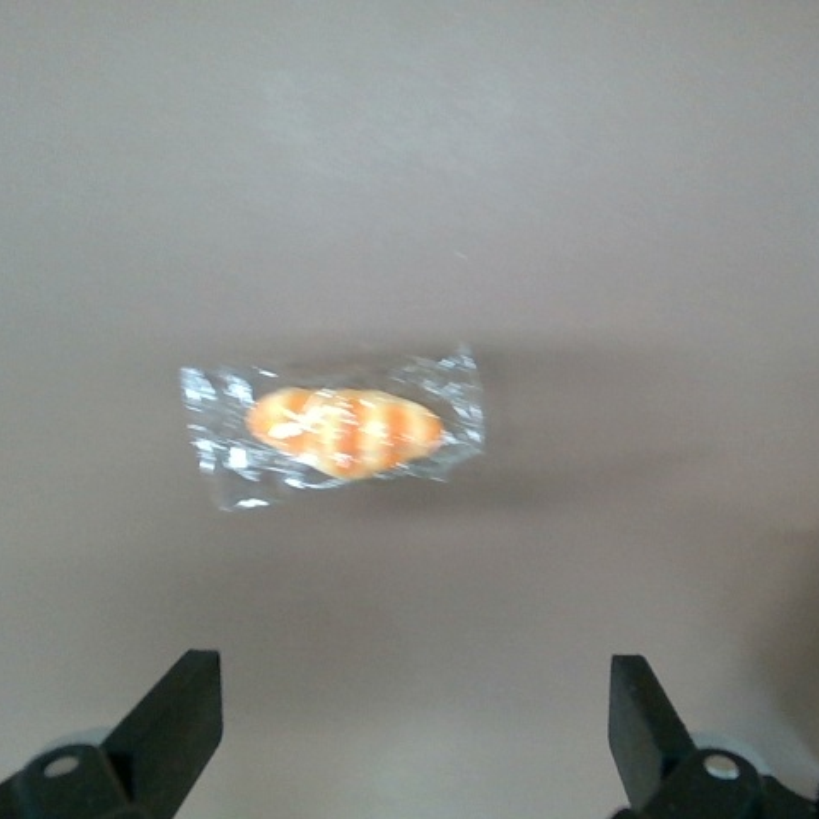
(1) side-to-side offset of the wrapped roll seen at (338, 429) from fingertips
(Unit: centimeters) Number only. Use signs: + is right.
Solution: -6.7
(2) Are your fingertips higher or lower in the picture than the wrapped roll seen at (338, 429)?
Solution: lower
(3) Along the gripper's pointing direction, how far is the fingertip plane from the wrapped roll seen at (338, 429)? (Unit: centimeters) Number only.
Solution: 28.8
